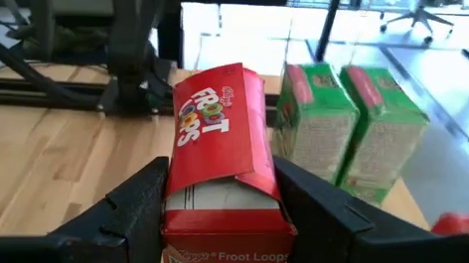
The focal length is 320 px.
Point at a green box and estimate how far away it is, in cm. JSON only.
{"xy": [393, 121], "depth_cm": 22.1}
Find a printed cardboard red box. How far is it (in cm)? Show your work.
Position in the image: (228, 230)
Opposite edges: (168, 177), (273, 177)
Apparent size = 273 - 168 = 105 px
True size ≈ 2.9 cm
Depth = focal length · true size / apparent size = 320 · 2.9 / 105 = 8.8 cm
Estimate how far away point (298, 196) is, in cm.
7.9
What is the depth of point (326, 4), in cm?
336.8
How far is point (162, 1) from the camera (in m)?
0.210
